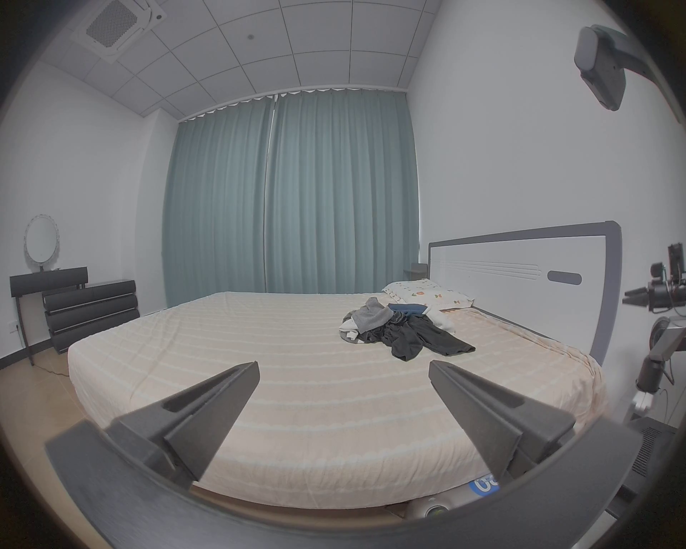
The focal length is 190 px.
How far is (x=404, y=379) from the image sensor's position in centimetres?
45.6

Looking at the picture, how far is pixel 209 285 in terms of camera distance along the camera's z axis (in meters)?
2.00

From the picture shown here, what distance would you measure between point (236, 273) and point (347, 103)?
2466 mm

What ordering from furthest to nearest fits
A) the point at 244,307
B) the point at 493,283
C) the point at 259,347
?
the point at 244,307, the point at 493,283, the point at 259,347

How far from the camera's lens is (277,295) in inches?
61.94

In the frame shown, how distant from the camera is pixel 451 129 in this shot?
1084mm

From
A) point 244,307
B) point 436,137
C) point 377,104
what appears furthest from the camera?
point 377,104

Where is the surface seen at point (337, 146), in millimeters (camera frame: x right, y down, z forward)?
(-51, -1449, 1840)

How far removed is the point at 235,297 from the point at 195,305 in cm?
35.0

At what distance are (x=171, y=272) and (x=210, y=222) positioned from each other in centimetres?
95.2

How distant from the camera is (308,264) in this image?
1.97 meters

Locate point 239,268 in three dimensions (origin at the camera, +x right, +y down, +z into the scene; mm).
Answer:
(-1190, -67, 1975)

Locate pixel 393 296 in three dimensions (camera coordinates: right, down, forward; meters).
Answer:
(0.392, 0.170, 1.378)

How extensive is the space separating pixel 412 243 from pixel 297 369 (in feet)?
5.99

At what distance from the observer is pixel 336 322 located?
91.5cm

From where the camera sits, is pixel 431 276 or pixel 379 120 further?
pixel 379 120

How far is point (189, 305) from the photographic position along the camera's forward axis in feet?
3.64

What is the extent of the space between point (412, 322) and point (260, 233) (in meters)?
1.81

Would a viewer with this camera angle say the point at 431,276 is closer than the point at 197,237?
Yes

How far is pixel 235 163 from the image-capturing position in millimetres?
1848

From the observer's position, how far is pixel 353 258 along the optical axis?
1.96 metres

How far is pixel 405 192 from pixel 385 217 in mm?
379

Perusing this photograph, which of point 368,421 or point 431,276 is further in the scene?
point 431,276
